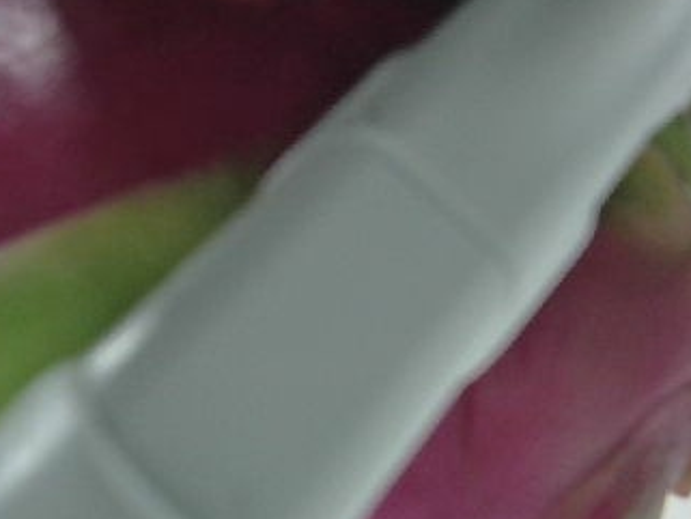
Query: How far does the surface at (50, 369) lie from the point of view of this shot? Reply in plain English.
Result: Close to 8.8 cm.
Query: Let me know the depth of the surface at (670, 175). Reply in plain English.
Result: The camera is 13.0 cm from the surface at (670, 175).
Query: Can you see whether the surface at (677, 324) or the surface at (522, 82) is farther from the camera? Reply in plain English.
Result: The surface at (677, 324) sits farther back.
